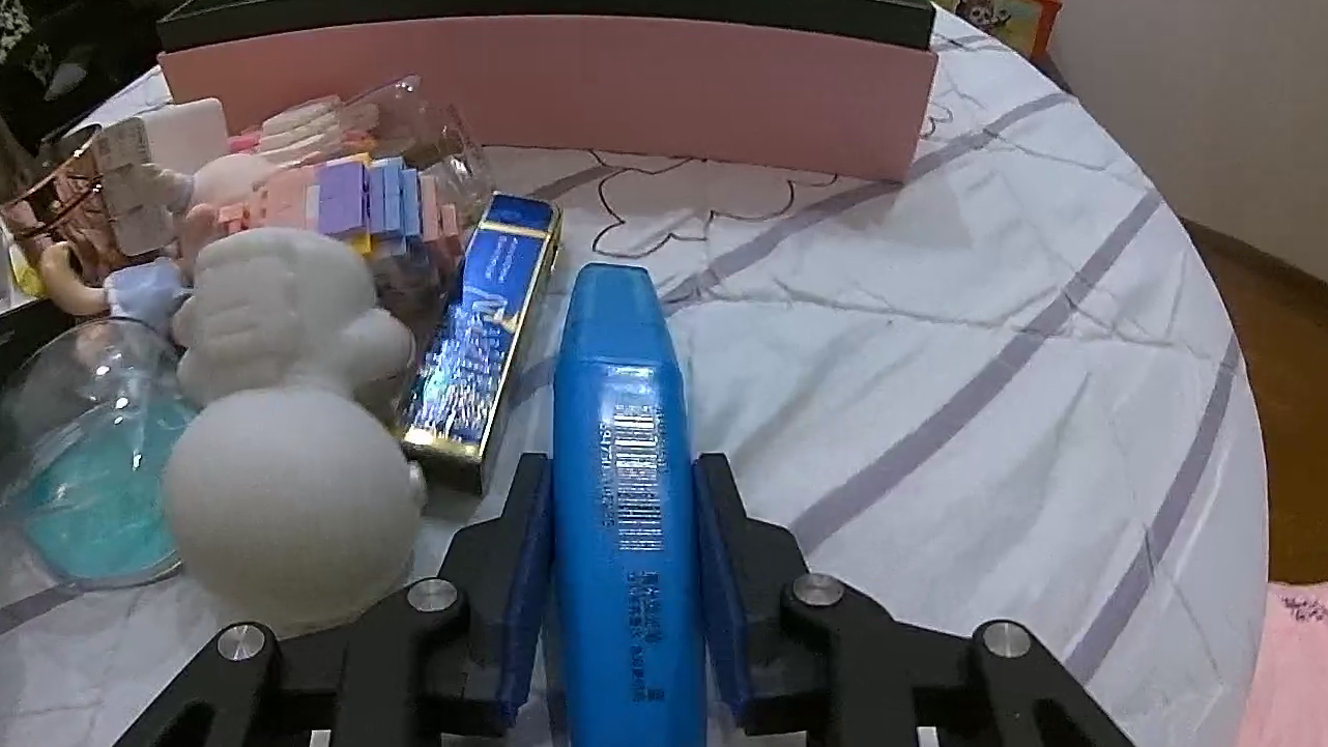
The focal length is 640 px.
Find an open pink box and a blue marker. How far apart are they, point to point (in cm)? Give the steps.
Open pink box: pixel (548, 92), depth: about 19.1 cm
Blue marker: pixel (626, 434), depth: about 11.1 cm
Offset across the image: about 9.3 cm
Depth offset = 19.1 - 11.1 = 8.0 cm
Straight-line distance = sqrt(offset across the image^2 + depth offset^2) = sqrt(9.3^2 + 8.0^2) = 12.3 cm
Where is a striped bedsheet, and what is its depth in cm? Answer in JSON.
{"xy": [993, 331], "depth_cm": 14.6}
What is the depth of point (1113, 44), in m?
1.050
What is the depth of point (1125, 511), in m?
0.106
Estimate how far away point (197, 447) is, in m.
0.089
